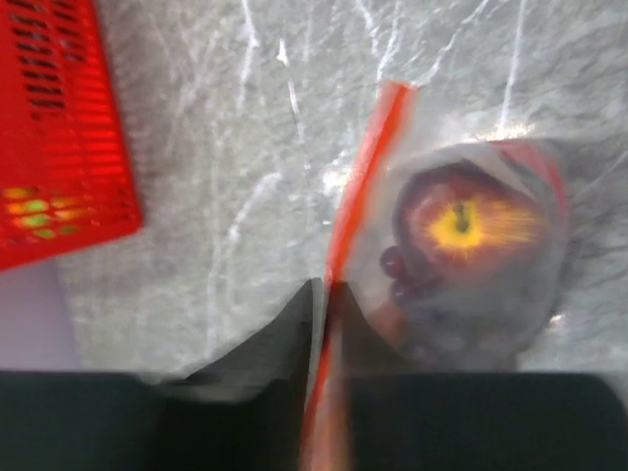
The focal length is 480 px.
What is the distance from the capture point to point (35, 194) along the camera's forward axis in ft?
1.651

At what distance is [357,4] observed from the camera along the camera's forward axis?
1.289ft

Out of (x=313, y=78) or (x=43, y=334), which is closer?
(x=313, y=78)

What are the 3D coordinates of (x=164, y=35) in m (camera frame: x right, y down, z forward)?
(-0.165, -0.221, 0.536)

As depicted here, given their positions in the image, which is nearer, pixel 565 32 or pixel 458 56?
pixel 565 32

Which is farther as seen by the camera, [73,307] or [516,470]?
[73,307]

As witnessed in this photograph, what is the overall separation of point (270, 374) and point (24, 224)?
498 mm

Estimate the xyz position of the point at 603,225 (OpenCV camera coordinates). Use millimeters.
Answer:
(195, -7, 310)

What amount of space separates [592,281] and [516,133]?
0.117 metres

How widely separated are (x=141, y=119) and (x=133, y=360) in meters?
0.329

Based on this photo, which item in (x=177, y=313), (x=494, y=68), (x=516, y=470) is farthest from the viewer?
(x=177, y=313)

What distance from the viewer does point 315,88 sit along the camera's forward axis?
0.430 m

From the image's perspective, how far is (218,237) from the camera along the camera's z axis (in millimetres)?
535

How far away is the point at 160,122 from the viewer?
0.563 meters

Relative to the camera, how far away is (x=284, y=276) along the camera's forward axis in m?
0.486

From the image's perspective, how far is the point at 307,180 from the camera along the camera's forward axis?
1.479 feet

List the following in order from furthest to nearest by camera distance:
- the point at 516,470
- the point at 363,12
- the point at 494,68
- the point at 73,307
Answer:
the point at 73,307 → the point at 363,12 → the point at 494,68 → the point at 516,470

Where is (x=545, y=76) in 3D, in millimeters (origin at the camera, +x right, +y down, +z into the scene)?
(159, -110, 317)

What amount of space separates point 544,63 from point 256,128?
0.882 feet

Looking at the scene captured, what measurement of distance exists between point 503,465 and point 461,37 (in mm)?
369

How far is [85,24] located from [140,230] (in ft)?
0.835

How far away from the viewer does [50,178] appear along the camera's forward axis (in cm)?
51.6

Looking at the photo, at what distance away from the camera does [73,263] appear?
729mm
